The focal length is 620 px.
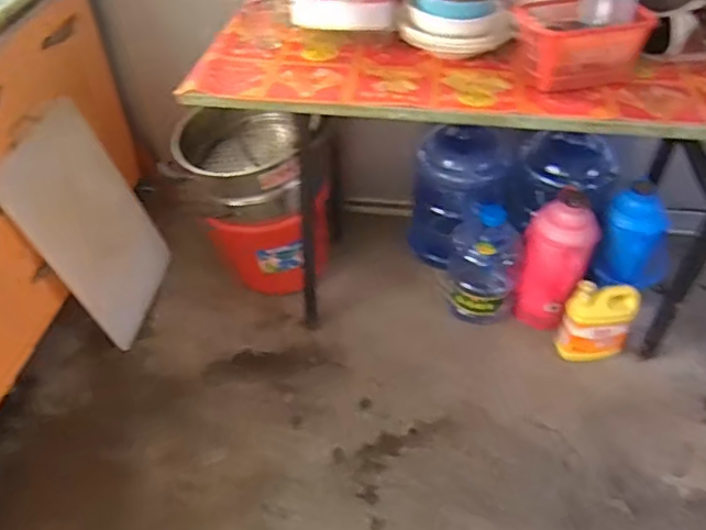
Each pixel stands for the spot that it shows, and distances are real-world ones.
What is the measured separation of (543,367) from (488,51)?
0.807m

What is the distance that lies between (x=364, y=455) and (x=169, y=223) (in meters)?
1.001

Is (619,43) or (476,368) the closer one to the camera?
(619,43)

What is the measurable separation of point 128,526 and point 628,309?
48.11 inches

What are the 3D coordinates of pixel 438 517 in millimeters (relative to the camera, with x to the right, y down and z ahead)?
(179, 529, 1301)

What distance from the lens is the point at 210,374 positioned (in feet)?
5.195

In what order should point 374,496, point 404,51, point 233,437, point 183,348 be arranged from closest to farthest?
point 404,51 → point 374,496 → point 233,437 → point 183,348

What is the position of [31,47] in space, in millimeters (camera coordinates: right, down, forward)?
(-700, -473, 1351)

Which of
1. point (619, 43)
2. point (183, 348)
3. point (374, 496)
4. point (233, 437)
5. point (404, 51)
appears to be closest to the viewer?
point (619, 43)

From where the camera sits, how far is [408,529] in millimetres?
1310

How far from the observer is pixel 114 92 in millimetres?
1786

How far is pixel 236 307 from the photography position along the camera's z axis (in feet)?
5.597

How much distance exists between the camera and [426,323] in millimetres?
1769

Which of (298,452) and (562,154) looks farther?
(562,154)

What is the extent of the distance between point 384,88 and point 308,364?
74.9cm

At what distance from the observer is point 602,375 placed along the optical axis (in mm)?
1553

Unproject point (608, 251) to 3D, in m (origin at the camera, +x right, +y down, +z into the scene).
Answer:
(0.635, -0.034, 1.541)

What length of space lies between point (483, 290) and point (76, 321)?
1.105 m

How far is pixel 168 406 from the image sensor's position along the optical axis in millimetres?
1529

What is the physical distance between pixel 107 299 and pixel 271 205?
0.483 m

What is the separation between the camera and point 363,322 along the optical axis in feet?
5.913

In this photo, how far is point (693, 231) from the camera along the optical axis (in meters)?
1.505
